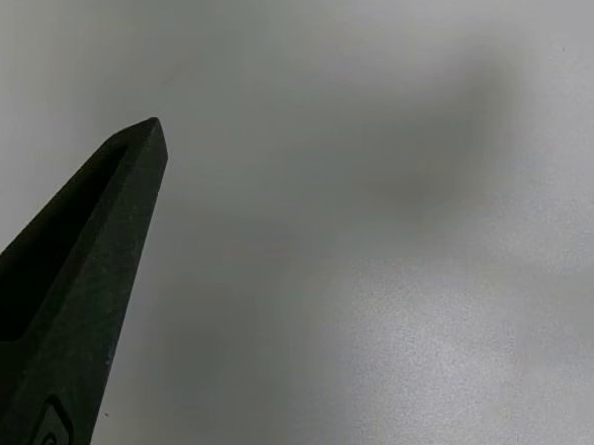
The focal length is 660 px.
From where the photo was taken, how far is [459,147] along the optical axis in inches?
7.90

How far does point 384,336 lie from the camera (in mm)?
206

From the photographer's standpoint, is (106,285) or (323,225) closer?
(106,285)

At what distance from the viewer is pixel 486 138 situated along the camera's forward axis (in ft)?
0.656

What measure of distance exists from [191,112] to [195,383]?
0.274 feet

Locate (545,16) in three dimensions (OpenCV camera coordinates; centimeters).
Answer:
(7.8, -6.5, 19.6)

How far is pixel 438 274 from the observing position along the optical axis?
204 mm

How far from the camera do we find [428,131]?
201 millimetres

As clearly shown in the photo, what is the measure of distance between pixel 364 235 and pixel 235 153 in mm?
47

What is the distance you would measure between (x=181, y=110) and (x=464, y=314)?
0.108 metres

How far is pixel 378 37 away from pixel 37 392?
0.157m

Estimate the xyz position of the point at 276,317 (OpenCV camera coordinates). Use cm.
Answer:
(-0.6, 2.9, 20.7)

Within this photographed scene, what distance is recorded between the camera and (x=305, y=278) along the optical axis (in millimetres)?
206

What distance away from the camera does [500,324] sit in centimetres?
20.4

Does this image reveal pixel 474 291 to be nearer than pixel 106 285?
No

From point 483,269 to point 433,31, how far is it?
2.99 inches

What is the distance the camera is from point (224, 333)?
20.9 cm

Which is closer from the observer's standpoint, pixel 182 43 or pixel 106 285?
pixel 106 285

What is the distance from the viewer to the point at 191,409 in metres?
0.211

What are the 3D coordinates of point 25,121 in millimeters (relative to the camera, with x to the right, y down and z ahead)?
(-82, -31, 206)
